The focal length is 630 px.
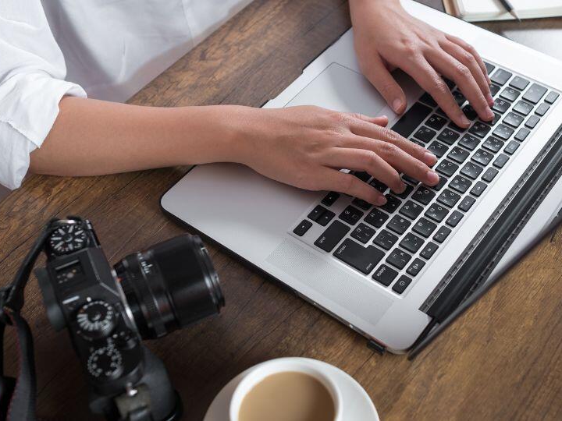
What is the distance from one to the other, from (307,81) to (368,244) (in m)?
0.25

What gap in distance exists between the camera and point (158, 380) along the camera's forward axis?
1.62 ft

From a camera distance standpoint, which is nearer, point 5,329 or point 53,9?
point 5,329

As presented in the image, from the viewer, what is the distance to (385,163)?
2.08ft

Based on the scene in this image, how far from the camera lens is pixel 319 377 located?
460 millimetres

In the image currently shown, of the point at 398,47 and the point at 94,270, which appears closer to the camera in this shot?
the point at 94,270

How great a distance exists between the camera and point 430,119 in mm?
713

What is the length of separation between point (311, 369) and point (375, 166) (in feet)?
0.81

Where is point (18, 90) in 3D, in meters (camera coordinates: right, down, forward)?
(-0.27, -0.12, 0.66)

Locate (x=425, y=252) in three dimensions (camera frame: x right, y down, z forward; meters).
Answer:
(0.14, 0.04, 0.60)

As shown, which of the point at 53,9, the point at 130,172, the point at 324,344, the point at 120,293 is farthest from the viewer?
the point at 53,9

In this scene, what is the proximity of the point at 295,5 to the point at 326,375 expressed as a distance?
1.75ft

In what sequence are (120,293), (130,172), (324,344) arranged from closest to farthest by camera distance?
(120,293) < (324,344) < (130,172)

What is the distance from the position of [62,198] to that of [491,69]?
1.69 ft

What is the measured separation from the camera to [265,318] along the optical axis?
1.93ft

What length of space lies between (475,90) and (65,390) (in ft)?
1.71

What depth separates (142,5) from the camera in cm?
91

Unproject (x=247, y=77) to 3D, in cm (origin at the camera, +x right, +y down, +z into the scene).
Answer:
(-4, -16, 76)

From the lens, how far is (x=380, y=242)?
606mm

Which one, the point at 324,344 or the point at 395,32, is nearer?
the point at 324,344

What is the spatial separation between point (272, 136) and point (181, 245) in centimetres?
21

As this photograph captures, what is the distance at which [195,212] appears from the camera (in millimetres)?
645

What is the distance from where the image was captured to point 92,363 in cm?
45
